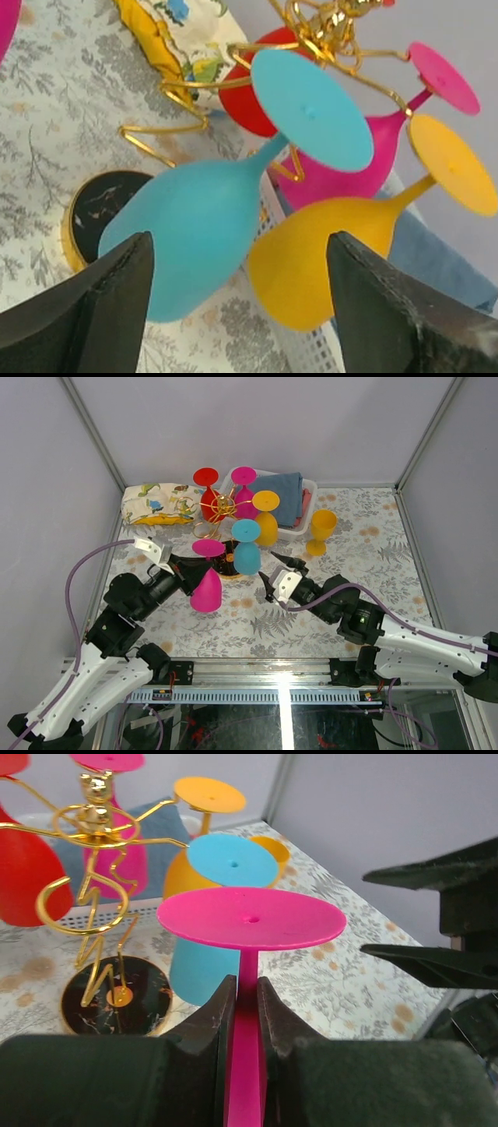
**Question:** Estimate the straight-line distance from the gripper tips to the rack at <342, 8>. Use meters. Reply in plain English.
**Answer:** Distance from the claw tips to the rack at <342, 8> is estimated at 0.221 meters.

